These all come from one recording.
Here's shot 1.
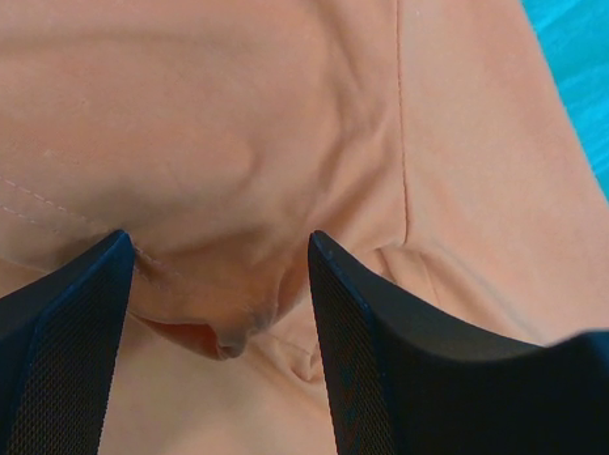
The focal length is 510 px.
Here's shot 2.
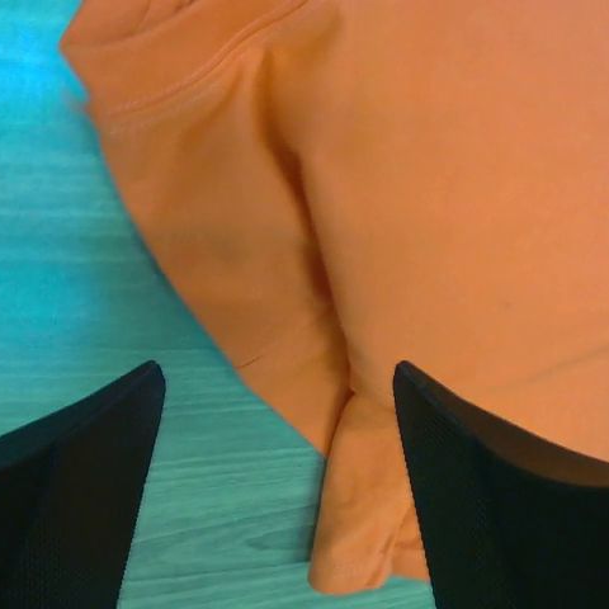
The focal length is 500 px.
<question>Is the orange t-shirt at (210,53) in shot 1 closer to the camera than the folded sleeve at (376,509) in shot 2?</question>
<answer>Yes</answer>
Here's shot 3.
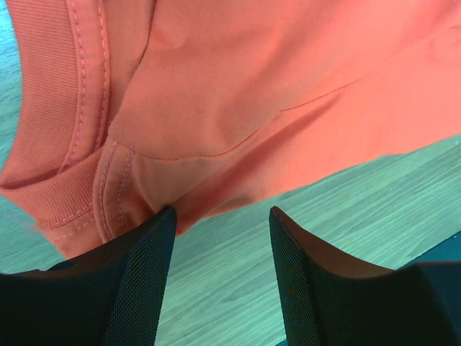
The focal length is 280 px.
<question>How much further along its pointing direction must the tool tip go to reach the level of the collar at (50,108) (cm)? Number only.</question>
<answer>0.6</answer>
